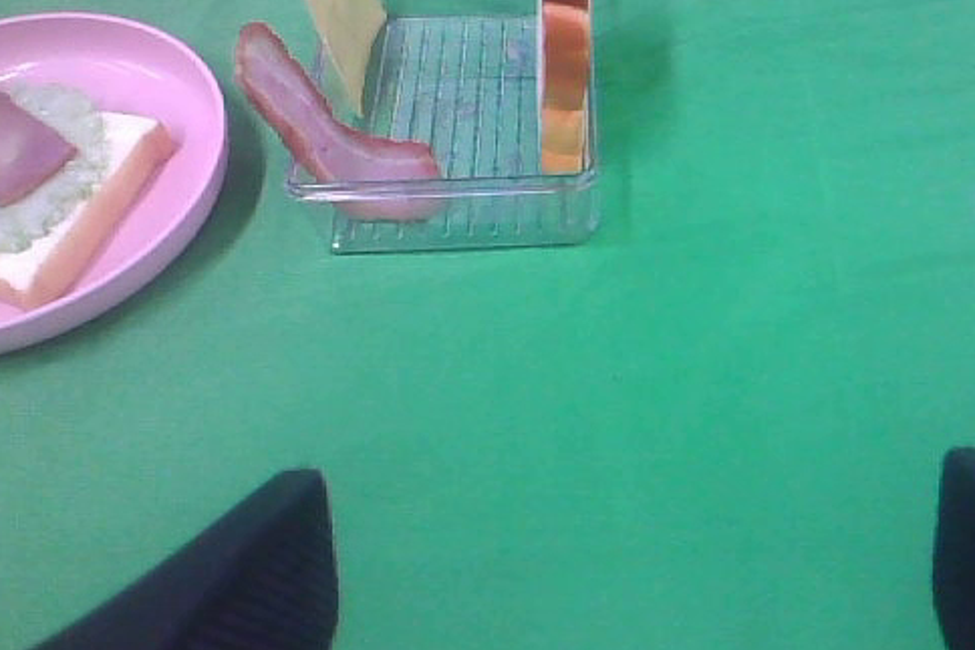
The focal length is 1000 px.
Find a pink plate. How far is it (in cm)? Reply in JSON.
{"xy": [131, 67], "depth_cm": 52.1}
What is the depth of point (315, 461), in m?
0.39
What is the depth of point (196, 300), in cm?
43.9
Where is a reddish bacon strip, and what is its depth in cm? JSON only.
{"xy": [343, 153], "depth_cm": 44.7}
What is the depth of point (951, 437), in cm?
39.4
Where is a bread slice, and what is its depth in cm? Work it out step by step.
Location: (29, 278)
Edge pixels: (3, 300), (153, 119)
Span in pixels = sqrt((153 - 3)^2 + (300 - 119)^2) = 235 px
True span ≈ 10.7 cm
Depth = focal length * true span / span in pixels = 1000 * 10.7 / 235 = 45.5 cm
